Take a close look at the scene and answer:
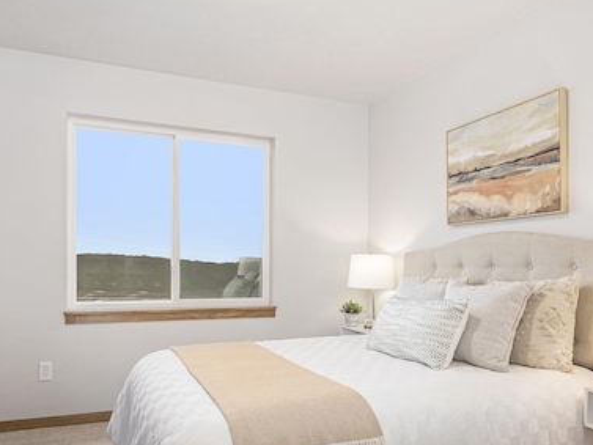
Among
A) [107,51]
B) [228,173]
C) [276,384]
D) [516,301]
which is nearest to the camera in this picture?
[276,384]

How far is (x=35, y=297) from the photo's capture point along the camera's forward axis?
3.14 m

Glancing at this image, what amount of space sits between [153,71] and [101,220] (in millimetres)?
1167

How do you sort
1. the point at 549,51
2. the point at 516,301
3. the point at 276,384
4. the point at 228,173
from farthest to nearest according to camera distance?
the point at 228,173 > the point at 549,51 > the point at 516,301 > the point at 276,384

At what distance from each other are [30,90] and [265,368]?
8.39ft

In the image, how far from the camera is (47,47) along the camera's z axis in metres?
3.20

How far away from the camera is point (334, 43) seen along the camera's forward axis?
319 centimetres

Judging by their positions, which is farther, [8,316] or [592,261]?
[8,316]

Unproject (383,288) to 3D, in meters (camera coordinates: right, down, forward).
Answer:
(0.67, 0.53, 3.73)

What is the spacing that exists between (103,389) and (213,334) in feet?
2.90

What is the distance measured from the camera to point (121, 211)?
359 cm

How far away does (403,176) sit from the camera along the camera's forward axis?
3.88 metres

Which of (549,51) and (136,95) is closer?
(549,51)

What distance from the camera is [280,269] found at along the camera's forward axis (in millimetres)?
3927

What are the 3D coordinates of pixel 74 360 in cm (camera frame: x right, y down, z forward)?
(-156, 97, 320)

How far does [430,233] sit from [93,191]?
2.50 m

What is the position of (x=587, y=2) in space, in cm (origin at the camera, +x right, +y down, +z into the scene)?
(145, -108, 257)

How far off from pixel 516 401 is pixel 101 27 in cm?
297

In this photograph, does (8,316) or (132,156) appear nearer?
(8,316)

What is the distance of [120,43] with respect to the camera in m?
3.14

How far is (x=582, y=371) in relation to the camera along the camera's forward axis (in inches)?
88.6

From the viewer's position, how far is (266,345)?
271 centimetres

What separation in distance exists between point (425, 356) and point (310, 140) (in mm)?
2386
